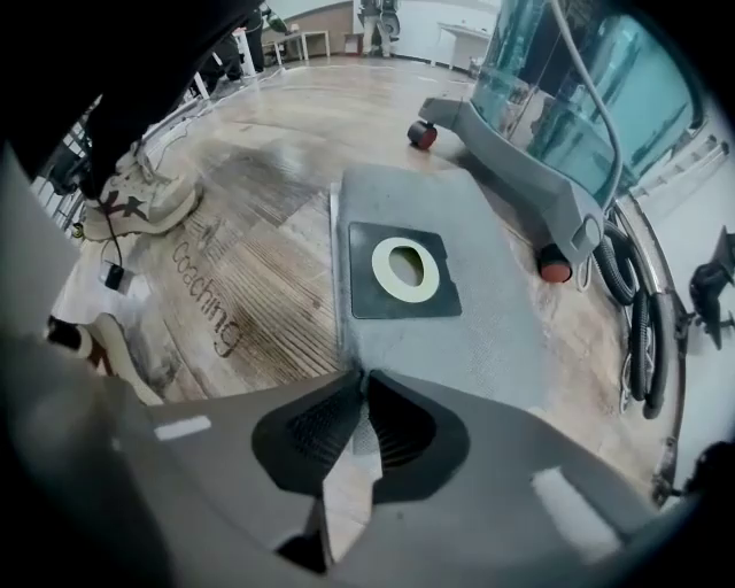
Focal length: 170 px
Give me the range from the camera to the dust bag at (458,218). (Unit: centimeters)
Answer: about 20.1 cm
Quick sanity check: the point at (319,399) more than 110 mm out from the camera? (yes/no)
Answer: no
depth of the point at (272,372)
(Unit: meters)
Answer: about 0.153 m
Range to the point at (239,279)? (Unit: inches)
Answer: about 7.1 in
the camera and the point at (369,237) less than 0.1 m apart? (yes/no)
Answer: no
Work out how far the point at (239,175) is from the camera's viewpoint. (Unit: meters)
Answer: about 0.247 m
